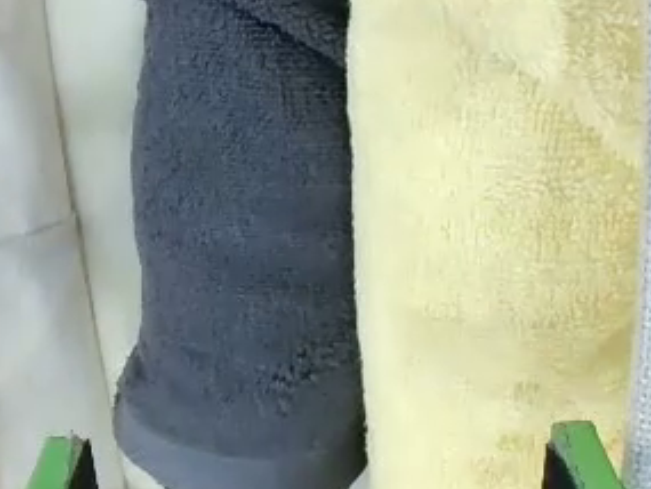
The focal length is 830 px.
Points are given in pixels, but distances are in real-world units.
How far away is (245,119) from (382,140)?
0.150ft

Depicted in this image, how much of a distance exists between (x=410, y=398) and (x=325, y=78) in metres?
0.078

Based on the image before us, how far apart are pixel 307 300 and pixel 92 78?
0.133 m

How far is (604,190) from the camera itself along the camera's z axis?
147 millimetres

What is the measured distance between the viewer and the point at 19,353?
0.284 m

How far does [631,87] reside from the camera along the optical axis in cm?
13.6

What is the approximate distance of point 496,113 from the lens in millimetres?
151

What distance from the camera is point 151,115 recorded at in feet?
0.698

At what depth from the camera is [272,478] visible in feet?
0.758

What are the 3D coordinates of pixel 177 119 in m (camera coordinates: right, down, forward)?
(-0.038, -0.032, 0.207)

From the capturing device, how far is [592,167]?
14.7 centimetres

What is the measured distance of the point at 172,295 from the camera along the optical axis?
22.4cm

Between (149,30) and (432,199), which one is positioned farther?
(149,30)

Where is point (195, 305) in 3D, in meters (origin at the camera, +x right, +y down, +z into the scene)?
(-0.035, 0.016, 0.220)

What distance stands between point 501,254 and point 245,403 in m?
0.095

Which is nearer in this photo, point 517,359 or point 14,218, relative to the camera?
point 517,359

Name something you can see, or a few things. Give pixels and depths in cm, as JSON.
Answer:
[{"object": "pale yellow towel", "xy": [505, 231], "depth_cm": 15.8}, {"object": "dark grey towel", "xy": [243, 163], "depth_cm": 20.3}]

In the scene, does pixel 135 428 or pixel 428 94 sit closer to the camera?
pixel 428 94
